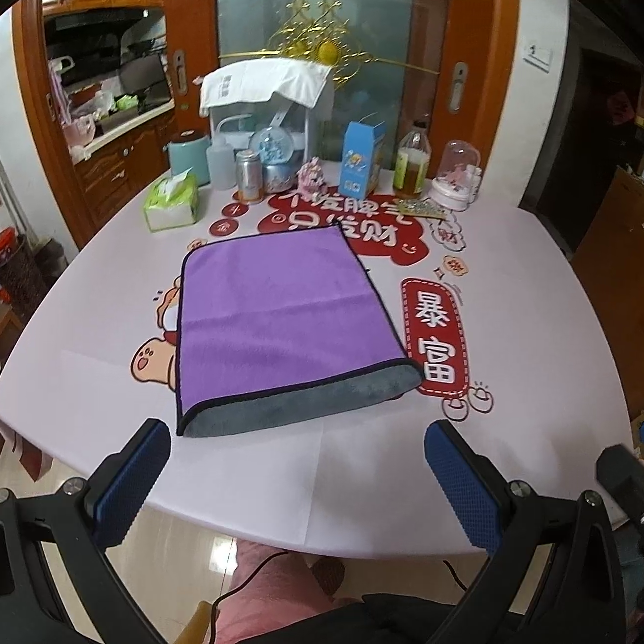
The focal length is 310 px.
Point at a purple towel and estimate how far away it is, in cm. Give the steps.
Location: (289, 334)
Endpoints: (177, 345), (385, 310)
Size in pixels = sqrt((385 - 177)**2 + (345 - 310)**2) = 211 px
Physical size ~ 29.4 cm
Depth = focal length * physical size / size in pixels = 310 * 29.4 / 211 = 43.2 cm
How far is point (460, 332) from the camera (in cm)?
41.2
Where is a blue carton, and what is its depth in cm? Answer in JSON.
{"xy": [363, 148], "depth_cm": 53.0}
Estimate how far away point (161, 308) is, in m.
0.43
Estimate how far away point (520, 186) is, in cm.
66.9
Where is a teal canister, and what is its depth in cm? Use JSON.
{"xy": [189, 146], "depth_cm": 57.4}
